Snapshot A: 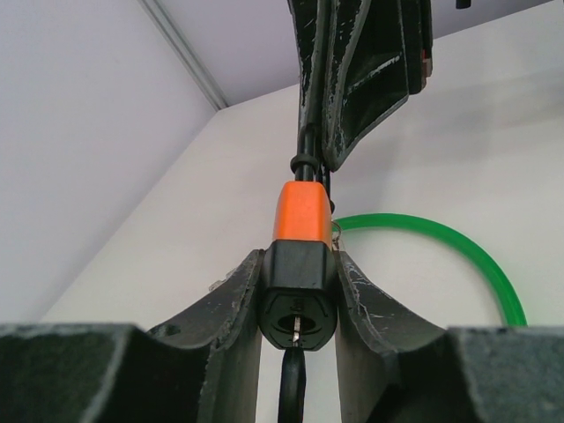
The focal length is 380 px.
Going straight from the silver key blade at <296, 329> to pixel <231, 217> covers 435 mm.
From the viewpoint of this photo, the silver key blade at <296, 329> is 108 mm away.
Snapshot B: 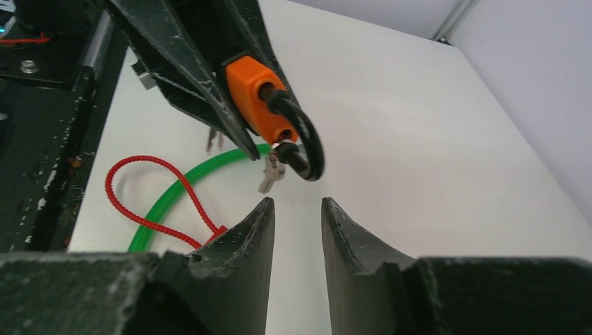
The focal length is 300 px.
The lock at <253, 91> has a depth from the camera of 128 mm.
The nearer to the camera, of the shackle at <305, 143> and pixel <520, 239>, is the shackle at <305, 143>.
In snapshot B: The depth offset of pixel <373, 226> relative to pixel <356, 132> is -87 mm.
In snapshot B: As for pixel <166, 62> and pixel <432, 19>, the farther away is pixel <432, 19>.
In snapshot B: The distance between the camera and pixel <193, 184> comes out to 298 mm.
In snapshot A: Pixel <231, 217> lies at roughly 536 mm from the camera.
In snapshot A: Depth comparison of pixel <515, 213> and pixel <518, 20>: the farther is pixel <518, 20>.
